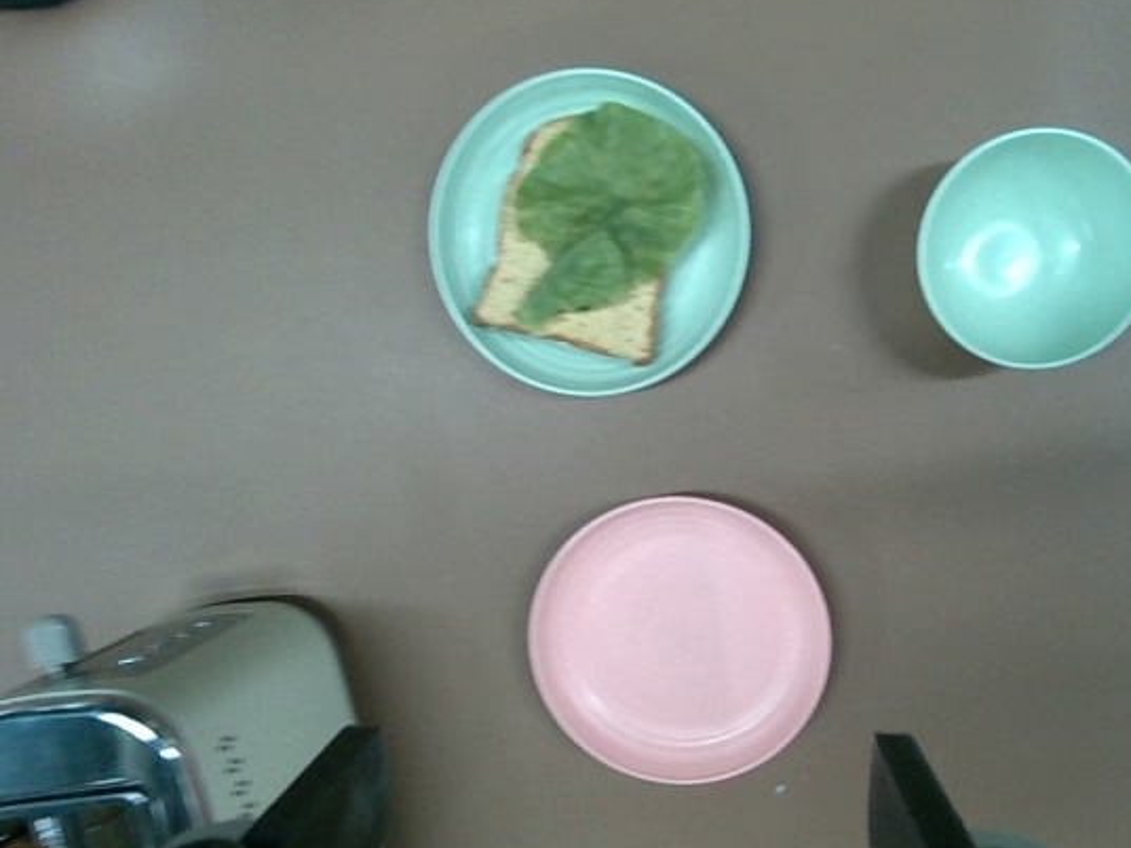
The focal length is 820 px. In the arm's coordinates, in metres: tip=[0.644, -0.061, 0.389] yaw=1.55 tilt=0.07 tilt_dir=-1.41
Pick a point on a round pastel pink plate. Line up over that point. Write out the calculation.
Round pastel pink plate: at (678, 617)
Going straight down, the gripper lands at: (705, 505)
Gap right in the image ≈ -0.020 m
Gap up in the image ≈ -0.078 m
Image right, in the arm's axes = (cos(yaw), sin(yaw)) = (cos(1.55), sin(1.55)) = (0.021, 1.000)
Image up, in the arm's axes = (-sin(yaw), cos(yaw)) = (-1.000, 0.021)
Move = gap right · image right + gap up · image up = -0.020 · (0.021, 1.000) + (-0.078) · (-1.000, 0.021) = (0.078, -0.022) m
Target = tip + move = (0.644, -0.061) + (0.078, -0.022) = (0.722, -0.083) m
Distance to move = √(0.078² + (-0.022)²) = 0.081 m
Lined up to begin with (within 0.02 m)? 0.081 ≥ 0.02, so no
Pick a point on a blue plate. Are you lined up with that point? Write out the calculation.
Blue plate: at (701, 296)
Going straight down, the gripper lands at: (705, 505)
Gap right in the image ≈ 0.000 m
Gap up in the image ≈ 0.135 m
Image right, in the arm's axes = (cos(yaw), sin(yaw)) = (cos(1.55), sin(1.55)) = (0.021, 1.000)
Image up, in the arm's axes = (-sin(yaw), cos(yaw)) = (-1.000, 0.021)
Move = gap right · image right + gap up · image up = 0.000 · (0.021, 1.000) + 0.135 · (-1.000, 0.021) = (-0.135, 0.003) m
Target = tip + move = (0.644, -0.061) + (-0.135, 0.003) = (0.509, -0.058) m
Distance to move = √((-0.135)² + 0.003²) = 0.135 m
Lined up (within 0.02 m)? 0.135 ≥ 0.02, so no
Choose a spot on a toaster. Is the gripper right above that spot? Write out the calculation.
Toaster: at (171, 733)
Going straight down, the gripper lands at: (705, 505)
Gap right in the image ≈ -0.266 m
Gap up in the image ≈ -0.091 m
Image right, in the arm's axes = (cos(yaw), sin(yaw)) = (cos(1.55), sin(1.55)) = (0.021, 1.000)
Image up, in the arm's axes = (-sin(yaw), cos(yaw)) = (-1.000, 0.021)
Move = gap right · image right + gap up · image up = -0.266 · (0.021, 1.000) + (-0.091) · (-1.000, 0.021) = (0.085, -0.268) m
Target = tip + move = (0.644, -0.061) + (0.085, -0.268) = (0.729, -0.329) m
Distance to move = √(0.085² + (-0.268)²) = 0.281 m
Lined up (within 0.02 m)? 0.281 ≥ 0.02, so no
